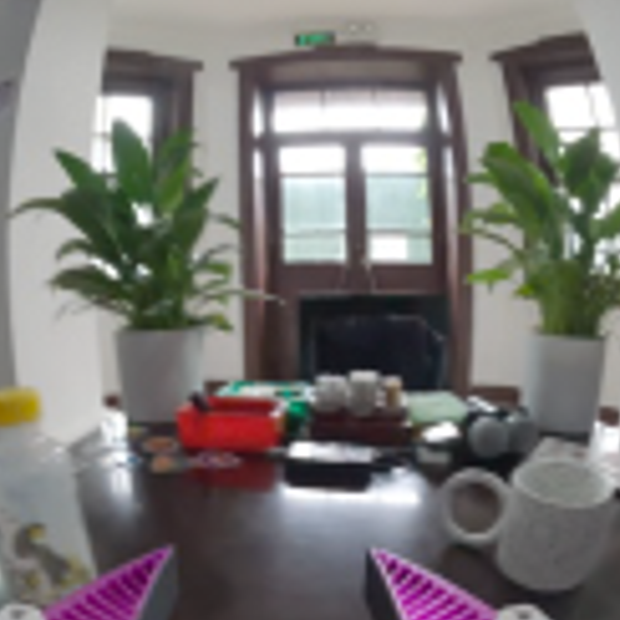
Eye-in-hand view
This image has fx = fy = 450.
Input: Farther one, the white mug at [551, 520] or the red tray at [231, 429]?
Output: The red tray is further.
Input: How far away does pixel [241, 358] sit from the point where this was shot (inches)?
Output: It's about 161.4 inches away.
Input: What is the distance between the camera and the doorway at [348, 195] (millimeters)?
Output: Around 4105 millimeters.
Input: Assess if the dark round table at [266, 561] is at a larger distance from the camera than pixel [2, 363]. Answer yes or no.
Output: No.
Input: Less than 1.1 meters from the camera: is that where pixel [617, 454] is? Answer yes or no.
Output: Yes.
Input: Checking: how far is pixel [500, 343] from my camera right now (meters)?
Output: It's 3.887 meters away.
